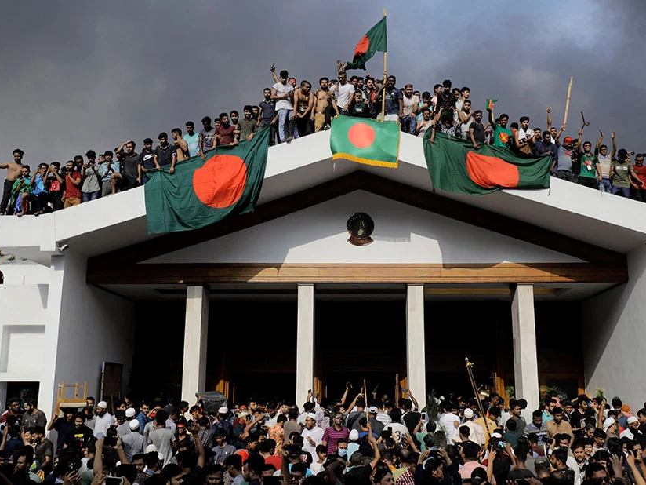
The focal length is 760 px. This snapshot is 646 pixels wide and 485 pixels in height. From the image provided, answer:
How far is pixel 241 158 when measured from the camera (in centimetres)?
1416

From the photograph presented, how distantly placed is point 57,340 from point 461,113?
9057mm

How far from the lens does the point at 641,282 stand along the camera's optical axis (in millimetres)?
14609

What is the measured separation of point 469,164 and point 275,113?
13.0 ft

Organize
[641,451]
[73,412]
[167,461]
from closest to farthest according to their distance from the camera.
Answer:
1. [641,451]
2. [167,461]
3. [73,412]

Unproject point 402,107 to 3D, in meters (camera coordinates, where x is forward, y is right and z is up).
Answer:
(15.83, 1.67, 2.83)

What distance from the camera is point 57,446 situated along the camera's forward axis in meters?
10.9

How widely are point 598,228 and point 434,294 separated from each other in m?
4.33

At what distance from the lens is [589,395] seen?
1752cm

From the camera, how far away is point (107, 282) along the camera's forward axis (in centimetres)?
1559

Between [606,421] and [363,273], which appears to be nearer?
[606,421]

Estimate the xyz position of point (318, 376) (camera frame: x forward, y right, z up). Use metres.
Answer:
(18.47, -0.10, -3.26)

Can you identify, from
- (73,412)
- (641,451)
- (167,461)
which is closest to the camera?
(641,451)

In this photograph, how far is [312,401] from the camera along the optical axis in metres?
13.3

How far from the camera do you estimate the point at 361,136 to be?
1418 cm

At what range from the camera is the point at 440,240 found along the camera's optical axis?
15339 mm

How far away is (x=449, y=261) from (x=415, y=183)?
1734mm

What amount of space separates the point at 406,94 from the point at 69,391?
8.92 metres

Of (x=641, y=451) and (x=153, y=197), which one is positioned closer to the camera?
(x=641, y=451)

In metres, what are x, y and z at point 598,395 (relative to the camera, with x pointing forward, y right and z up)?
(13.10, 4.86, -2.71)

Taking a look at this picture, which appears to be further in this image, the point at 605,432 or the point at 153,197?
the point at 153,197

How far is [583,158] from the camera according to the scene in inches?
584

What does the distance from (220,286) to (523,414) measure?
22.1ft
